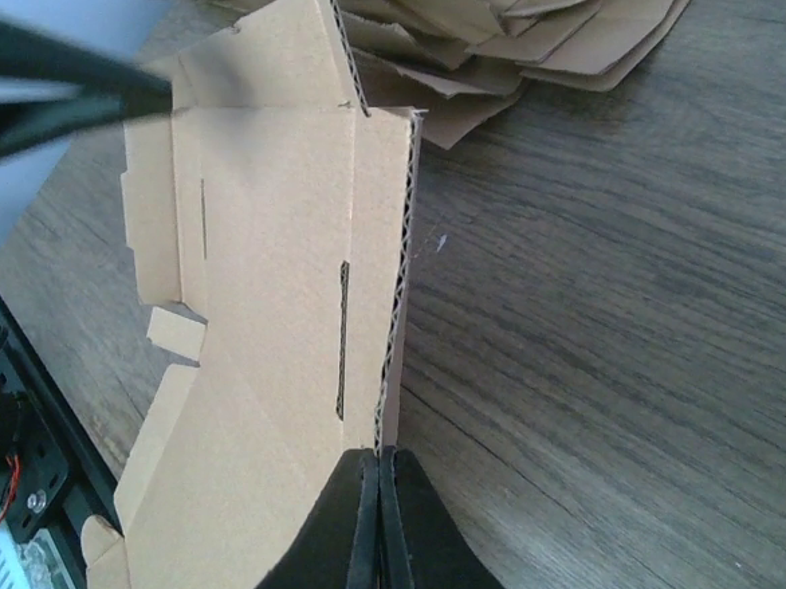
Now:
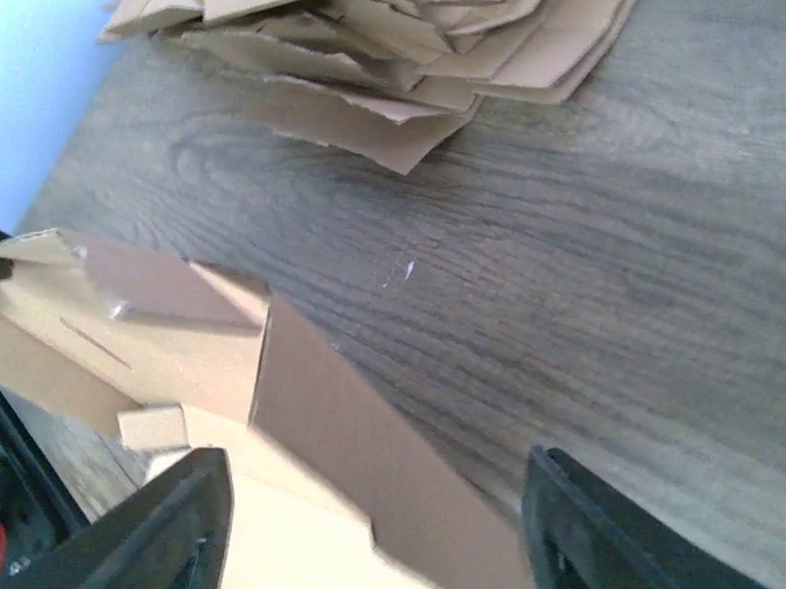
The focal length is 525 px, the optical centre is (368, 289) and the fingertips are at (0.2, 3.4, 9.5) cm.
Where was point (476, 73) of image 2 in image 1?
[526, 56]
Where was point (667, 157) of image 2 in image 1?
[708, 152]
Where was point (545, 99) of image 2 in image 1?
[593, 86]
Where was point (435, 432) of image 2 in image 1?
[454, 399]
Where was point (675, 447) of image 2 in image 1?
[689, 428]
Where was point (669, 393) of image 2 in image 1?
[689, 378]
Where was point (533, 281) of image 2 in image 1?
[563, 262]
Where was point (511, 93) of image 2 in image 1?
[560, 78]
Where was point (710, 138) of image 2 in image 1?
[753, 136]
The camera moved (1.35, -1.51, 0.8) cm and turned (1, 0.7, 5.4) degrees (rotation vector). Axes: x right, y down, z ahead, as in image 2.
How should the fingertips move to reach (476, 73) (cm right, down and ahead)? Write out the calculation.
In image 1: (526, 56)
Lens distortion: small
Corrected for the turn = (526, 56) rotated by (-1, -0.7, -5.4) degrees = (496, 54)
Disparity in x = 496 - 476 = 20 px
Pixels from centre = 496 - 368 = 128 px
Depth = (focal length * move right - pixels from centre * move ahead) / disparity = (525 * 1.35 - 128 * 0.8) / 20 = (708.75 - 102.4) / 20 = 606.35 / 20 = 30.3 cm
Right of the camera = (x - centre x) * depth / focal length = (476 - 368) * 30.3 / 525 = 6.2 cm
Down from the camera = (y - centre y) * depth / focal length = (73 - 289) * 30.3 / 525 = -12.5 cm
Offset = (right, down, depth) - fingertips = (6.2, -12.5, 30.3) - (0.2, 3.4, 9.5) = (6.0, -15.9, 20.8) cm
Between the fingers? no
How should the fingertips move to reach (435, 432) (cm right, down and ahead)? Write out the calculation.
In image 1: (454, 399)
Lens distortion: small
Corrected for the turn = (454, 399) rotated by (-1, -0.7, -5.4) degrees = (458, 400)
Disparity in y = 400 - 432 = -32 px
Pixels from centre = 400 - 289 = 111 px
Depth = (focal length * move down - pixels from centre * move ahead) / disparity = (525 * (-1.51) - 111 * 0.8) / (-32) = (-792.75 - 88.8) / (-32) = -881.55 / (-32) = 27.5 cm
Right of the camera = (x - centre x) * depth / focal length = (435 - 368) * 27.5 / 525 = 3.5 cm
Down from the camera = (y - centre y) * depth / focal length = (432 - 289) * 27.5 / 525 = 7.5 cm
Offset = (right, down, depth) - fingertips = (3.5, 7.5, 27.5) - (0.2, 3.4, 9.5) = (3.3, 4.1, 18.0) cm
Between the fingers? no
